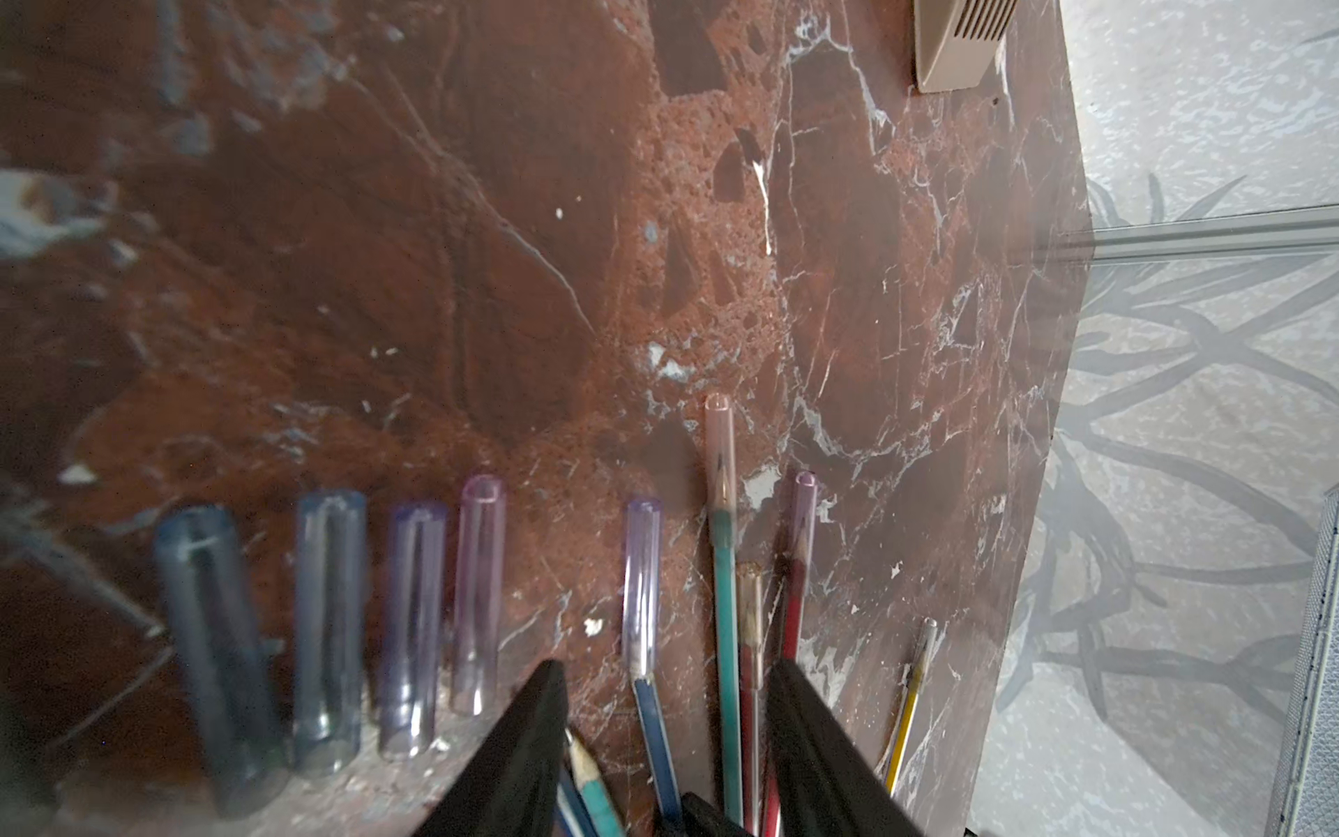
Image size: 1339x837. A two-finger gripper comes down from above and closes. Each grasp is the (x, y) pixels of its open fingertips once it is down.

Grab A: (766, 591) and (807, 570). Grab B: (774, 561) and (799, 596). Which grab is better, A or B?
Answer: A

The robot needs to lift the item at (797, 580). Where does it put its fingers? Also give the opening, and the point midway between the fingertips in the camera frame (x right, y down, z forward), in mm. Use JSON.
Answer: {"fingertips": [[754, 592], [822, 534]], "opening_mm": 48, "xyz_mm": [52, 55, 192]}

